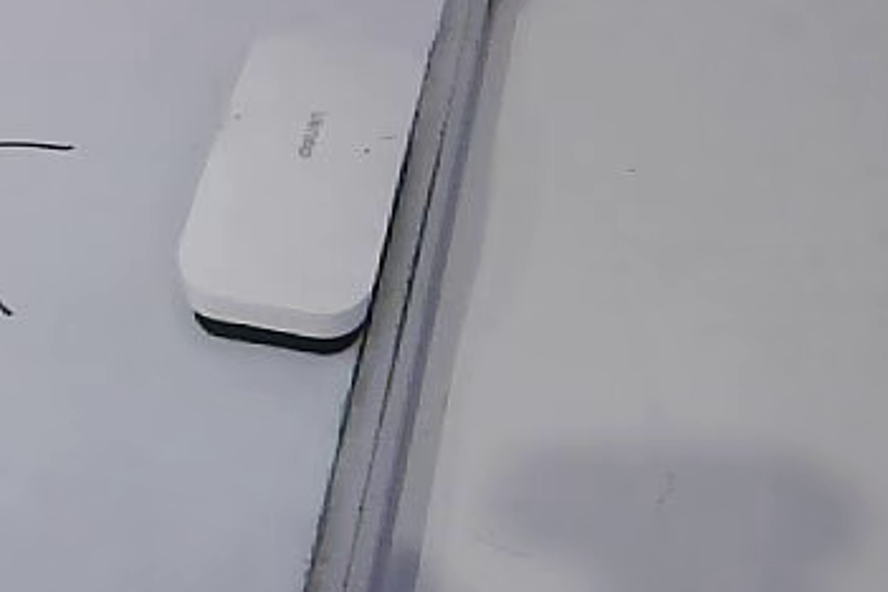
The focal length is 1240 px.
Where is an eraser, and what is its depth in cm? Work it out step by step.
Location: (307, 185)
Edges: (214, 142), (396, 187)
Span in pixels = √((396 - 214)² + (187 - 142)²) = 187 px
Actual span ≈ 6.9 cm
Distance from the camera = focal length × actual span / span in pixels = 1240 × 6.9 / 187 = 45.8 cm
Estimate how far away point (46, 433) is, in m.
0.385
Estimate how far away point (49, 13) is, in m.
0.508
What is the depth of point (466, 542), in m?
0.375
